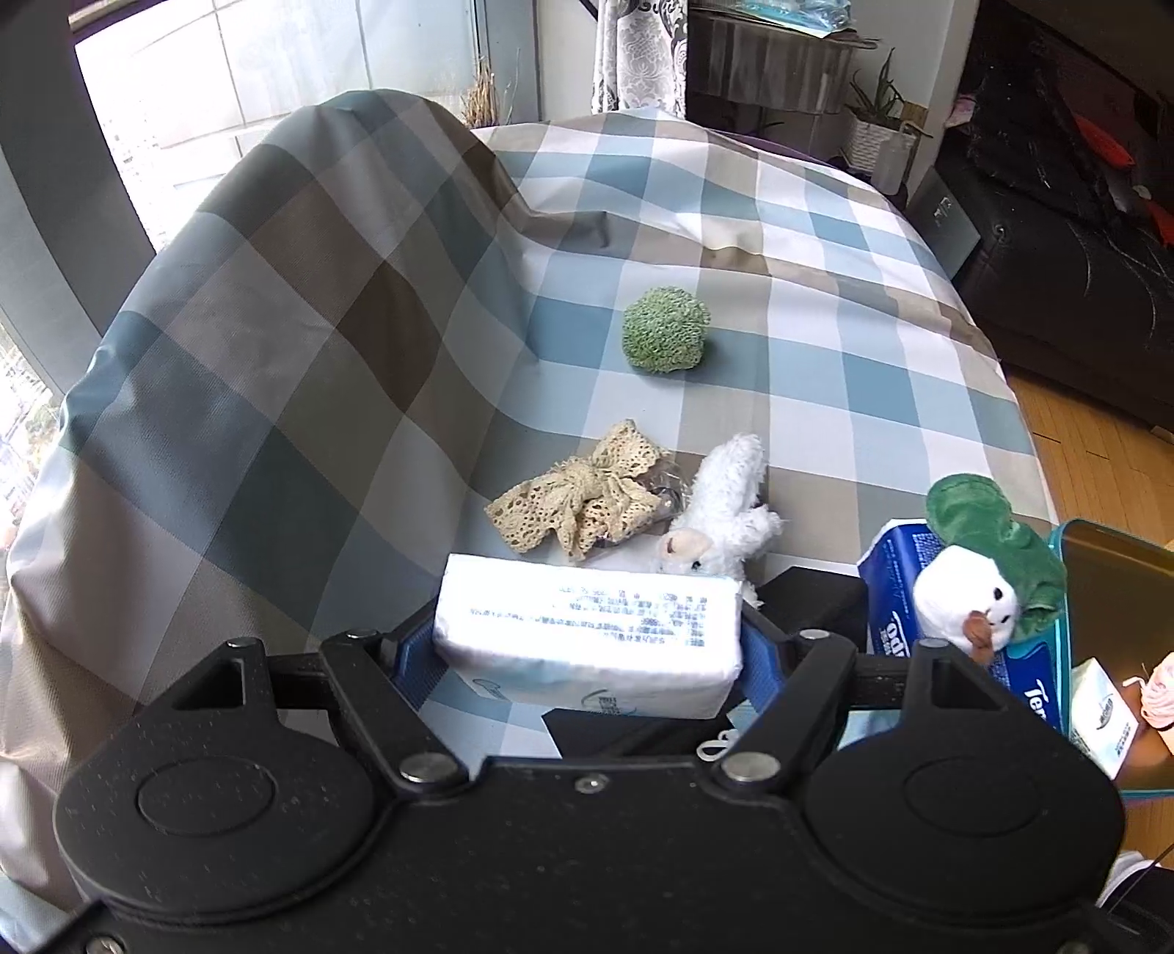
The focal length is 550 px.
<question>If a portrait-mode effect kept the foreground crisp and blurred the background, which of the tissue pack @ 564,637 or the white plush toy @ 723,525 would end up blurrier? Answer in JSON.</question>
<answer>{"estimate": "the white plush toy"}</answer>
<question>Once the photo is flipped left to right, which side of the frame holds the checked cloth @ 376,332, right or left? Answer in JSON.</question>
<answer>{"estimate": "right"}</answer>
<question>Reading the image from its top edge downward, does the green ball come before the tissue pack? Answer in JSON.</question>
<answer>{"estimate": "yes"}</answer>
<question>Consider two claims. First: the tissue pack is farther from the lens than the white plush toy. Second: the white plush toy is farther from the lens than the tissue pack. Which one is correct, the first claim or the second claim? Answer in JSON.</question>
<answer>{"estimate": "the second claim"}</answer>
